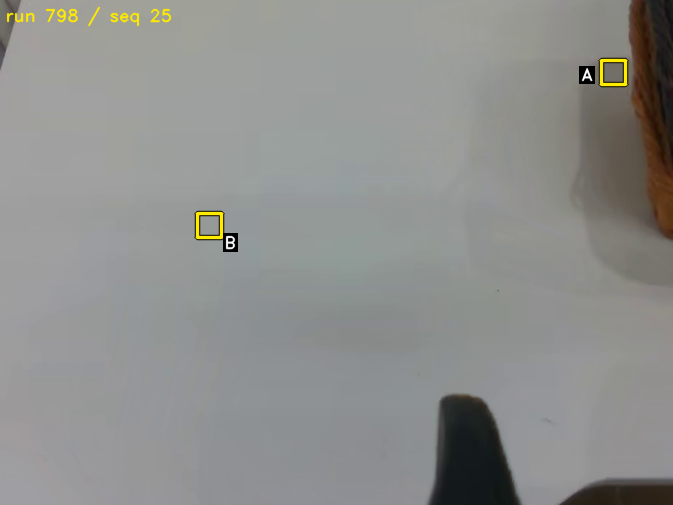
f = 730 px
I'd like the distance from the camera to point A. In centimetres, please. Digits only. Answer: 60.8
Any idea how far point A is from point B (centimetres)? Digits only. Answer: 34.9
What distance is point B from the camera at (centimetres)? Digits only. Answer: 54.5
